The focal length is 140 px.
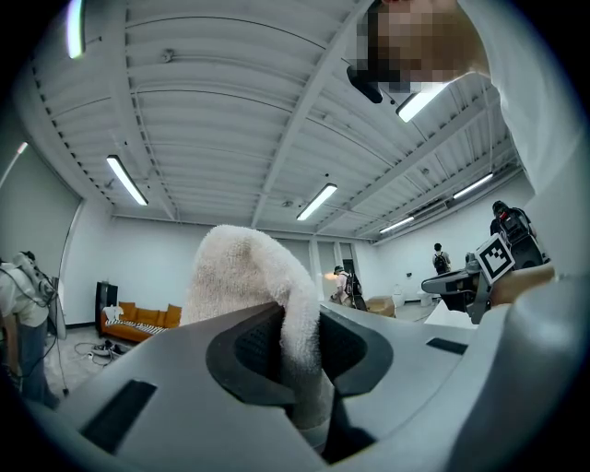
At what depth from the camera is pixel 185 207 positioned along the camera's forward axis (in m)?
2.644

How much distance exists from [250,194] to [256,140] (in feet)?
3.858

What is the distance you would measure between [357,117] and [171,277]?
4365 millimetres

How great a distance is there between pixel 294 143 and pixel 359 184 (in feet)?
5.219

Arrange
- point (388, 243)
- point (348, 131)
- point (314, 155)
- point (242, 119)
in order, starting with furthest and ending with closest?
point (388, 243) → point (314, 155) → point (348, 131) → point (242, 119)

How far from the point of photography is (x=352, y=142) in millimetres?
1665

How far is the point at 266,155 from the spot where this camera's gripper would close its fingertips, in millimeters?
2088

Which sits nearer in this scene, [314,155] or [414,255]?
[314,155]

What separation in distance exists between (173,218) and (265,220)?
225.1 centimetres

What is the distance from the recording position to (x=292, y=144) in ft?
5.472

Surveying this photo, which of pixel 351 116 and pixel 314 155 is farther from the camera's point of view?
pixel 314 155

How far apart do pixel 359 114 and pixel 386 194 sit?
215.2cm

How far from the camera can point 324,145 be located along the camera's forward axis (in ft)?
5.621

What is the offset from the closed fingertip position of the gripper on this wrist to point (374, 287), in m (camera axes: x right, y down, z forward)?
(2.883, 1.951, 4.429)

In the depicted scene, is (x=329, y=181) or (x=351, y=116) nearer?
(x=351, y=116)

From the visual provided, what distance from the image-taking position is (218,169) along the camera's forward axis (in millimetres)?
1885

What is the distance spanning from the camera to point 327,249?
4543 mm

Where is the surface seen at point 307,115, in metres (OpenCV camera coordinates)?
(0.129, -1.338, 1.307)

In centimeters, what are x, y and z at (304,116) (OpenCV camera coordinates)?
(8.7, -118.2, 117.0)

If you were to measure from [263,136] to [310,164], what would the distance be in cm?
82.4

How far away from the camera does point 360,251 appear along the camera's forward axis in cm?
490.5

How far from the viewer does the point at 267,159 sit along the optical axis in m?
1.879

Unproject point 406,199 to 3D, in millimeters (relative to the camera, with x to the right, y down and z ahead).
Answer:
(2949, -895, 3117)

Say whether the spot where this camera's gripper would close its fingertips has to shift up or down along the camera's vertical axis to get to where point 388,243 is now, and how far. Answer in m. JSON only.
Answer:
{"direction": "down", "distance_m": 0.382}

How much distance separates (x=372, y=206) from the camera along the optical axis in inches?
133.83

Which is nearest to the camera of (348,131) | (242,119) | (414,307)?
(242,119)

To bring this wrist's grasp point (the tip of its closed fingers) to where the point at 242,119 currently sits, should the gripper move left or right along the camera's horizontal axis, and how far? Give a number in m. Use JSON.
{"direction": "left", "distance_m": 0.609}
